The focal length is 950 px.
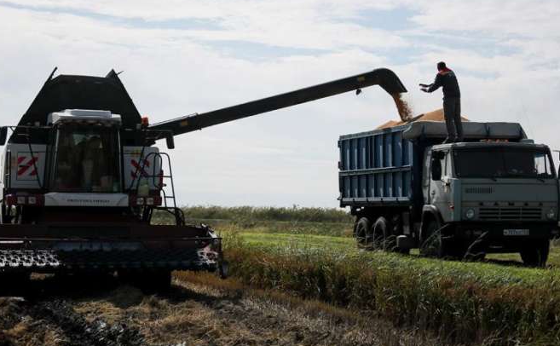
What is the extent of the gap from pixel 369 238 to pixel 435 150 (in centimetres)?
455

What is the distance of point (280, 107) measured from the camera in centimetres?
2461

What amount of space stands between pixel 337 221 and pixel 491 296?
38862 millimetres

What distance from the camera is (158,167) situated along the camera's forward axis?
1699 centimetres

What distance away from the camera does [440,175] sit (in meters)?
19.9

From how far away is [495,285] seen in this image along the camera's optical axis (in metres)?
12.3

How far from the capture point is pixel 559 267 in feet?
58.9

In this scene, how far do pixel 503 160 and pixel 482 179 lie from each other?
0.71 metres

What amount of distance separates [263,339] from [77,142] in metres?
7.26

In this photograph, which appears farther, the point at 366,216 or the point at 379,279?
the point at 366,216

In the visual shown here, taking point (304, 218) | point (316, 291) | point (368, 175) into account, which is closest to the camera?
point (316, 291)

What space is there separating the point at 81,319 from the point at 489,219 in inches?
392

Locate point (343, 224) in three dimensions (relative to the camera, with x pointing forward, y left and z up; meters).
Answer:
(42.81, -2.83, -2.31)

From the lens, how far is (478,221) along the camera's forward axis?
63.0 feet

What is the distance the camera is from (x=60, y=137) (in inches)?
636

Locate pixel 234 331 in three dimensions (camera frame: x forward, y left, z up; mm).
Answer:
(10695, 506, -1781)

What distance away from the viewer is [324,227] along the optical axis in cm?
3878

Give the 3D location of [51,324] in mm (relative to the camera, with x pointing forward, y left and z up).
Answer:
(11753, 2810, -1861)

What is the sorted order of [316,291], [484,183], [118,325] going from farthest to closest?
[484,183], [316,291], [118,325]

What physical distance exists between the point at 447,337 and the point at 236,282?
586cm

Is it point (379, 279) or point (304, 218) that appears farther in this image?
point (304, 218)

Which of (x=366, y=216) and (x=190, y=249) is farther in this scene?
(x=366, y=216)

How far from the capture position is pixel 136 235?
15280 millimetres
